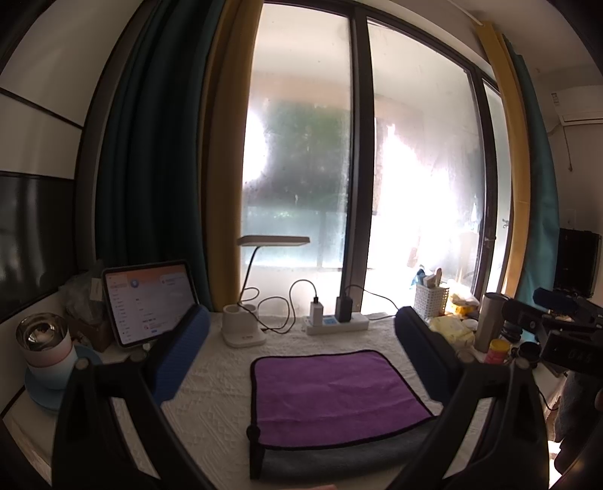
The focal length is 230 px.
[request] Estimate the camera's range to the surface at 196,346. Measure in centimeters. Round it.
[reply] 9
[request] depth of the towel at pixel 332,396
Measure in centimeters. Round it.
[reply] 35
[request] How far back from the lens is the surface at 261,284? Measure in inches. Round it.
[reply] 31
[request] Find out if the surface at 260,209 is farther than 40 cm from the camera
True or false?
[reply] True
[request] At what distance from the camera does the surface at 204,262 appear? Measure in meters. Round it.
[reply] 0.59
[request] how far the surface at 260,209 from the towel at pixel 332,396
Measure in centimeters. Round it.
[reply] 60
